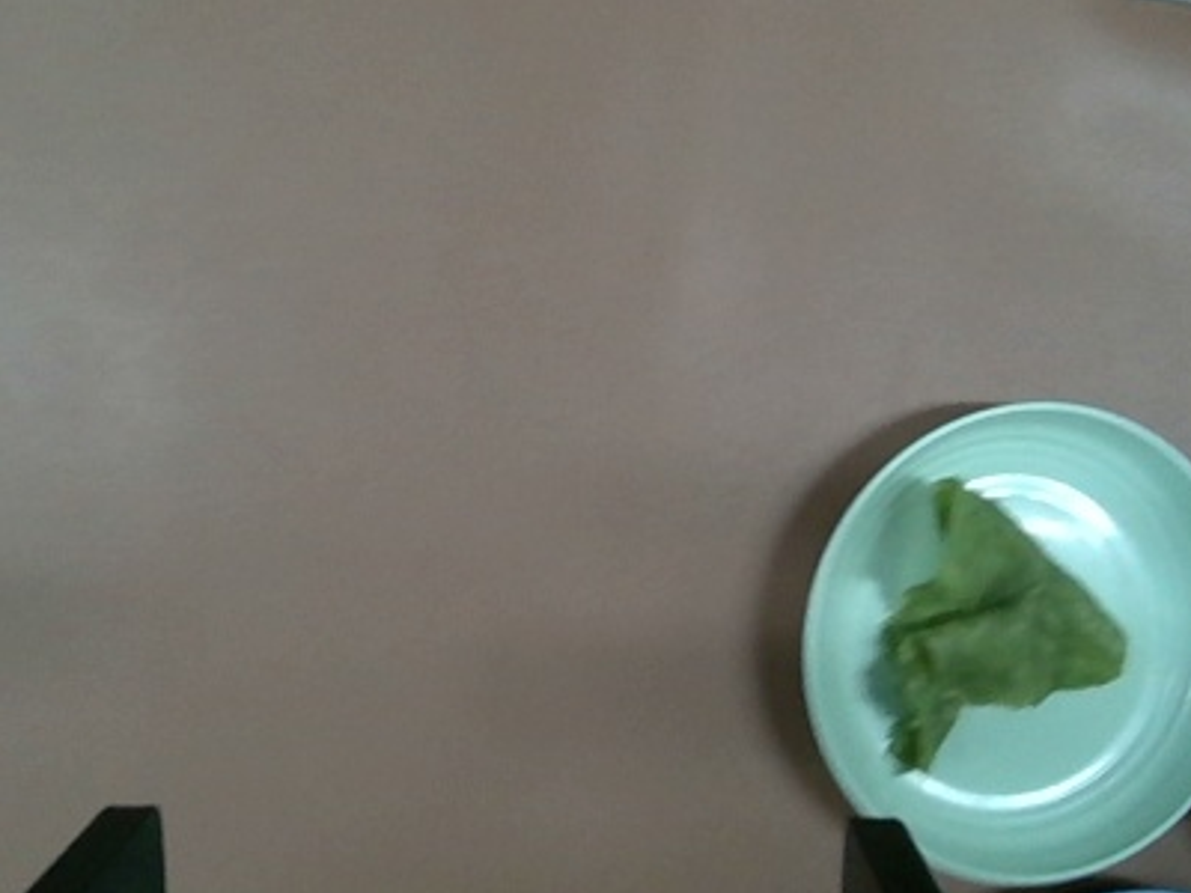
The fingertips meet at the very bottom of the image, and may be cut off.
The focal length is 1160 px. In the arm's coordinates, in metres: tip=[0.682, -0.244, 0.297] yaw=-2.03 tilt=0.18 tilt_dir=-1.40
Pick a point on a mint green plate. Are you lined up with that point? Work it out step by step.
Mint green plate: pixel (1049, 793)
Where the gripper would land: (448, 604)
Error right in the image ≈ 0.253 m
Error up in the image ≈ -0.090 m
Image right, in the arm's axes = (cos(yaw), sin(yaw)) = (cos(-2.03), sin(-2.03)) = (-0.443, -0.896)
Image up, in the arm's axes = (-sin(yaw), cos(yaw)) = (0.896, -0.443)
Move = error right * image right + error up * image up = 0.253 * (-0.443, -0.896) + (-0.090) * (0.896, -0.443) = (-0.193, -0.187) m
New position = tip + move = (0.682, -0.244) + (-0.193, -0.187) = (0.489, -0.431) m
Length of the move = sqrt((-0.193)^2 + (-0.187)^2) = 0.269 m
Lined up (within 0.02 m)? 0.269 >= 0.02, so no
